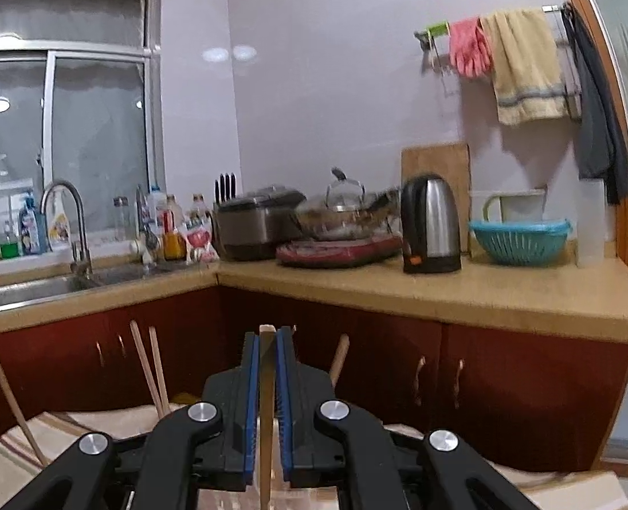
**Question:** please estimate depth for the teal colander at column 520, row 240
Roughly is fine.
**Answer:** The teal colander at column 520, row 240 has a depth from the camera of 73 centimetres.

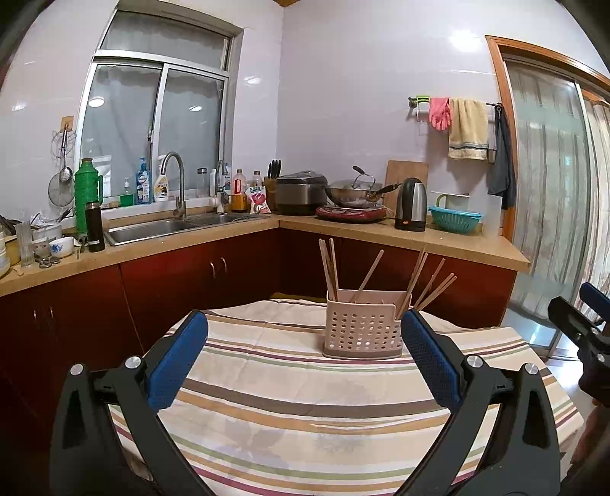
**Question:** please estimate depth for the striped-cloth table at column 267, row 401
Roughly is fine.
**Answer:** The striped-cloth table at column 267, row 401 has a depth from the camera of 35 centimetres.

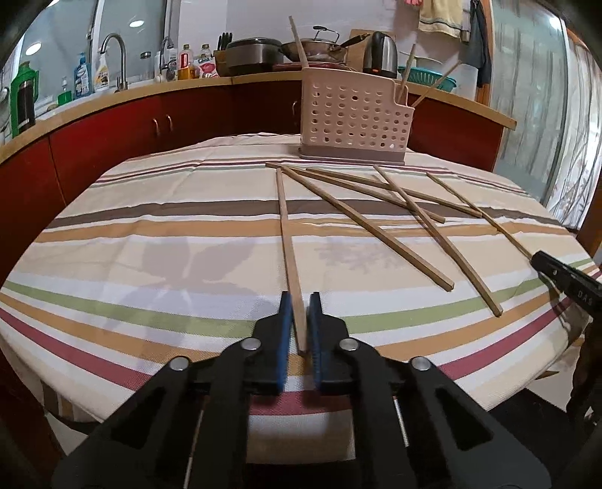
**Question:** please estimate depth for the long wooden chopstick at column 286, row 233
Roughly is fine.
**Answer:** The long wooden chopstick at column 286, row 233 has a depth from the camera of 19 centimetres.

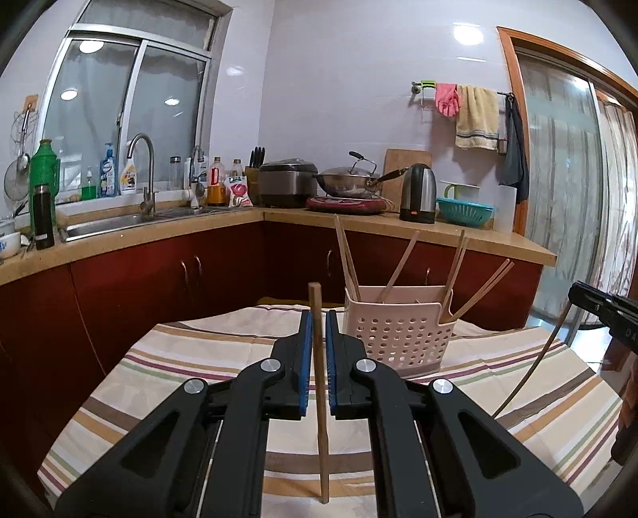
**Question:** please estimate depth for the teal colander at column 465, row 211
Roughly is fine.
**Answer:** The teal colander at column 465, row 211 has a depth from the camera of 88 centimetres.

